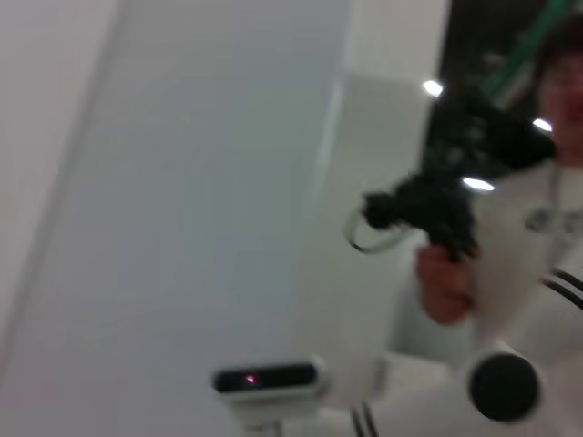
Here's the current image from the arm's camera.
What's the 3D distance the spot at pixel (x=139, y=300) to the spot at pixel (x=372, y=32)? A rough figure will do. -> 1405 millimetres
What's the 3D distance the spot at pixel (x=36, y=140) to the spot at pixel (x=107, y=385)? A rough figure will do. -> 362 millimetres
What's the 3D distance the spot at pixel (x=56, y=176) to the spot at pixel (x=236, y=52)? A rough figure will do. -> 352 millimetres
Camera-to-spot at pixel (x=236, y=52) range? A rough figure will do. -> 932 millimetres
Quick one: depth of the spot at pixel (x=372, y=32)? A rough figure will do. -> 1899 millimetres
Tell me how far into the scene the spot at pixel (x=36, y=140) sits, measured from the camera. A rough figure will do. -> 776 millimetres
If you measured from the camera, would the spot at pixel (x=476, y=54) or the spot at pixel (x=107, y=385) be closer? -> the spot at pixel (x=107, y=385)
